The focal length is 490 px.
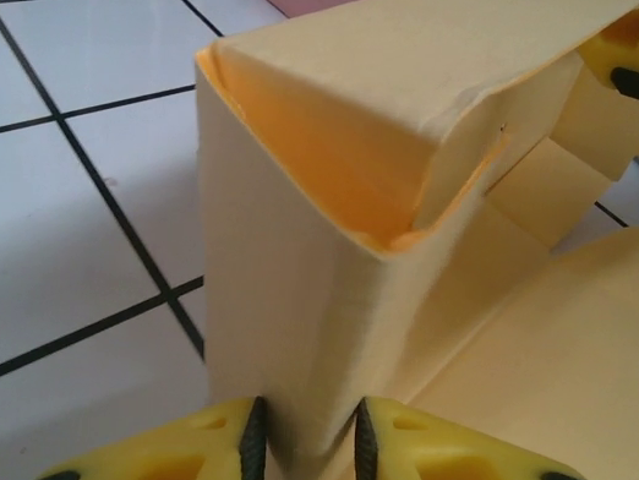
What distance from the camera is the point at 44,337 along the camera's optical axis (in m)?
0.137

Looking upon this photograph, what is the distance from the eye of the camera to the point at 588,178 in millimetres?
218

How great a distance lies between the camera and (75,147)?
187 millimetres

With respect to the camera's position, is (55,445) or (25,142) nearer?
(55,445)

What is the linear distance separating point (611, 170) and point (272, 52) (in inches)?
7.88

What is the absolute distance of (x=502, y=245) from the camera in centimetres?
20.5

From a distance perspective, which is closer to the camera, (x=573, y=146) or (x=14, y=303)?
(x=14, y=303)

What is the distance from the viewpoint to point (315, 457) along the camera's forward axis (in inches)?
3.40

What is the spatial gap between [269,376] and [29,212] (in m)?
0.125

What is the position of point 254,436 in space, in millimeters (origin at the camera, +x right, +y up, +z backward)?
(-11, -32, -77)

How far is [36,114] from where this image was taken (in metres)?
0.194

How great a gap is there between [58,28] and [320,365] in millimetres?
244

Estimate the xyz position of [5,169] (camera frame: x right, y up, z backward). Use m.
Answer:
(-0.115, 0.026, -0.172)

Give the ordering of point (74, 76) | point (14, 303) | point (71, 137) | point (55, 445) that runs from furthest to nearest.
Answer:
point (74, 76)
point (71, 137)
point (14, 303)
point (55, 445)

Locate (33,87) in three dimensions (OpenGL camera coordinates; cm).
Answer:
(-12.4, 6.6, -20.4)

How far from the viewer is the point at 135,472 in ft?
0.218

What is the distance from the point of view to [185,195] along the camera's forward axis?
0.604 feet

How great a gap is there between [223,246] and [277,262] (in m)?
0.017

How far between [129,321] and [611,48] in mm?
151

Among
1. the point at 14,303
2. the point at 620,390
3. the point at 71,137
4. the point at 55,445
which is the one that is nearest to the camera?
the point at 55,445

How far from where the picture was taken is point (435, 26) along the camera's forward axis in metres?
0.077

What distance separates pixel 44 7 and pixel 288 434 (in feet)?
0.855

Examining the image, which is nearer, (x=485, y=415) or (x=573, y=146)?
(x=485, y=415)
